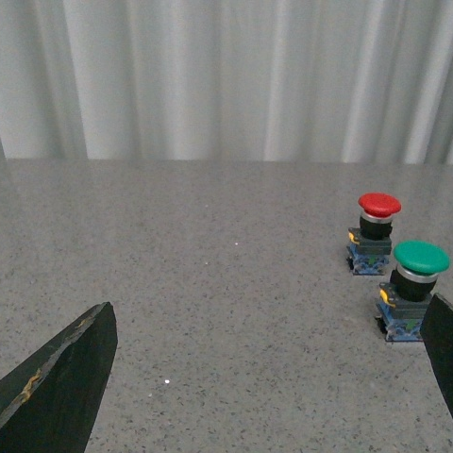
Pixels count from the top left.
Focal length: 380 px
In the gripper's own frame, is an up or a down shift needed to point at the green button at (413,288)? Move down.
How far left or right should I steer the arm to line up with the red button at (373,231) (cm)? 12.8 centimeters right.
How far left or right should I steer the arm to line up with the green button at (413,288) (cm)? 12.6 centimeters right.
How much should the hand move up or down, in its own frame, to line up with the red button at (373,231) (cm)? It's 10.8 centimeters down.
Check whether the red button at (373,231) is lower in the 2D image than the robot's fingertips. No.
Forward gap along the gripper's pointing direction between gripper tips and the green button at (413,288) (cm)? Around 13.9 centimeters to go.
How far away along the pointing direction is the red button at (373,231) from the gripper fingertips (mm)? 231 millimeters.
